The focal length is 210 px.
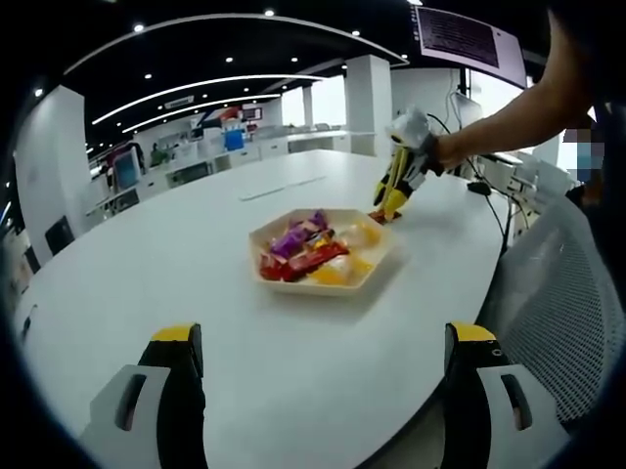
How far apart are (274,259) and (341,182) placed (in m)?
0.44

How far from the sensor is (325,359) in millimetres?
174

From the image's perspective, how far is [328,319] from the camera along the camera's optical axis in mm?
216

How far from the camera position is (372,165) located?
2.760ft

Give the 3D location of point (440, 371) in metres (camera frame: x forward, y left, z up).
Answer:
(0.143, -0.115, -0.128)

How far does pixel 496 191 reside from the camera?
0.58 metres

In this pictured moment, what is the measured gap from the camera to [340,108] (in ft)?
15.72

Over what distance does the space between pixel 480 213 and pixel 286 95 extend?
7.13 metres

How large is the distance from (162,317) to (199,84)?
224.23 inches

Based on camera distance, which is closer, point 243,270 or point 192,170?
point 243,270

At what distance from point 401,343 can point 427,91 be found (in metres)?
5.17

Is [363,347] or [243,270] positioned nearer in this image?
[363,347]

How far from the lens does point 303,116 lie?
219.10 inches

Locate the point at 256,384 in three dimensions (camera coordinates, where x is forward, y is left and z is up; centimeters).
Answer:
(14.8, 5.9, -13.5)

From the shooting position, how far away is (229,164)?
221.1cm

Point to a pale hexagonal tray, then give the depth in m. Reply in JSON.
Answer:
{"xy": [328, 289], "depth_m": 0.222}

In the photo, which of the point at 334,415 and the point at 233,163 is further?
the point at 233,163

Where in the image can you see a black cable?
(479, 186)

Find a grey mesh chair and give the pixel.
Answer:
(558, 293)

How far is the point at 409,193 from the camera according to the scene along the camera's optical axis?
1.120ft
